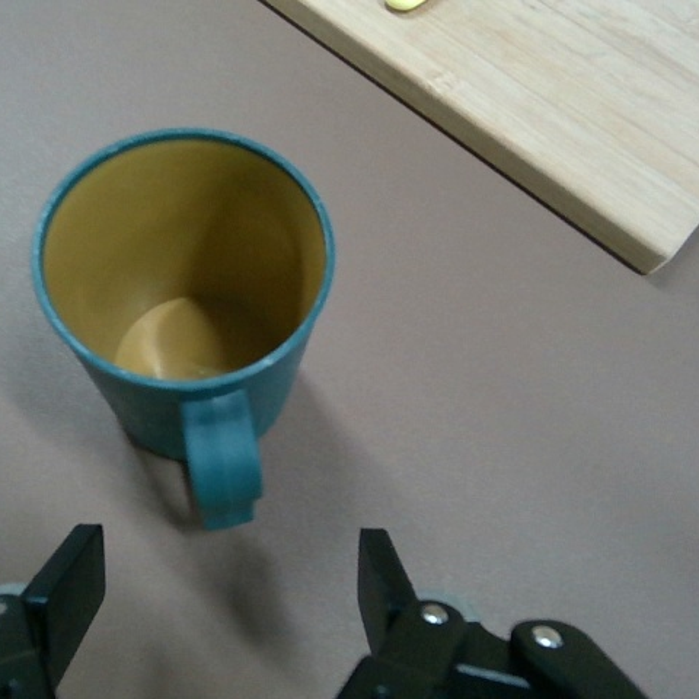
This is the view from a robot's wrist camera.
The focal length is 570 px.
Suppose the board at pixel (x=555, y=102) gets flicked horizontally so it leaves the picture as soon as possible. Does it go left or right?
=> Right
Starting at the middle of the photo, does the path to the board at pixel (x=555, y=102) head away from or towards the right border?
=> Towards
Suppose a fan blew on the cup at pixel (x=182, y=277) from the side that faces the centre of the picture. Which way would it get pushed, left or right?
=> Left
